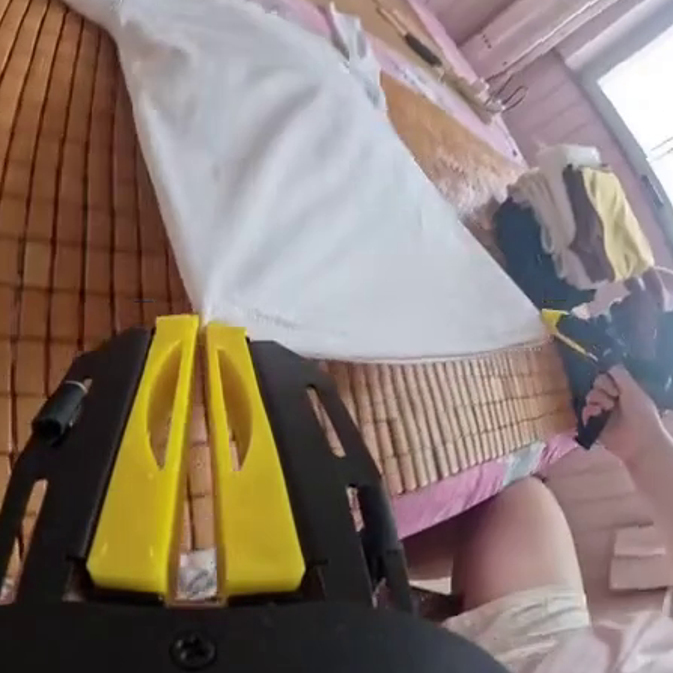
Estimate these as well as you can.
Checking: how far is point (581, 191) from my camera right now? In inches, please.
33.3 inches

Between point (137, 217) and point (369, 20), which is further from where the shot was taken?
point (369, 20)

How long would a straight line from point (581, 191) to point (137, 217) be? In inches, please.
35.6 inches

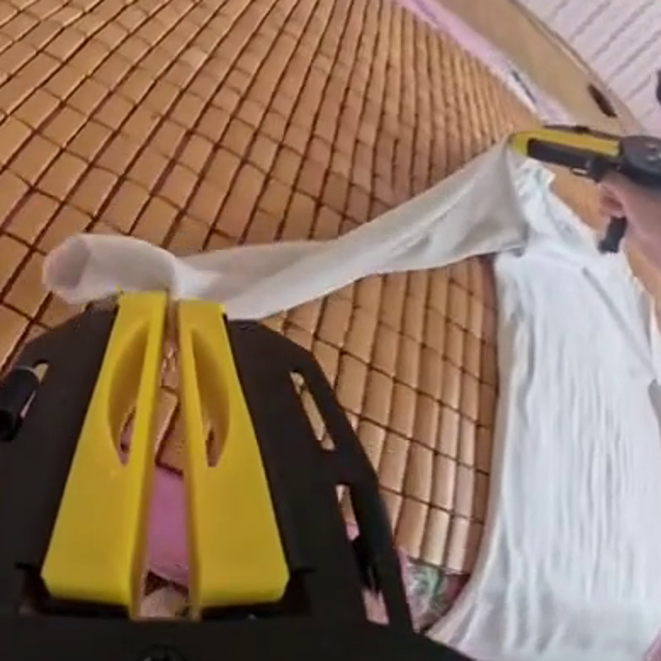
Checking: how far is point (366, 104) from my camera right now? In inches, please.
21.4 inches

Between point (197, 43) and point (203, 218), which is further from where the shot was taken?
point (197, 43)

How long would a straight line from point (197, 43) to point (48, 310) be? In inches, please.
13.2 inches

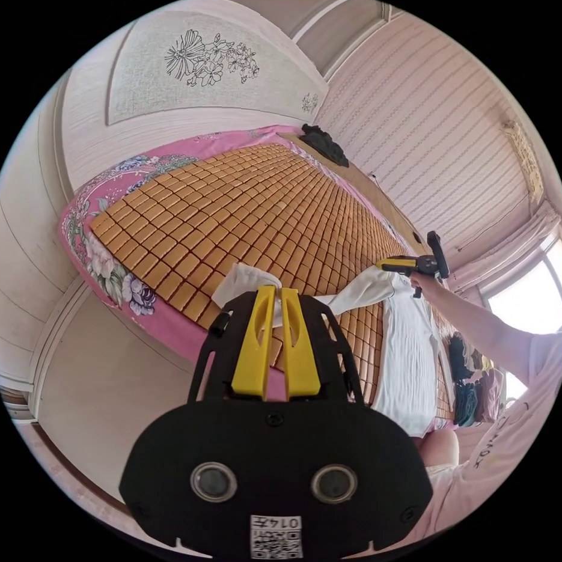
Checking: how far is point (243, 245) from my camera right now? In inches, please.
13.1 inches

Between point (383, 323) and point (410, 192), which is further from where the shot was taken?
point (410, 192)

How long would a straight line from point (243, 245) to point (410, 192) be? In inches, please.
84.9 inches

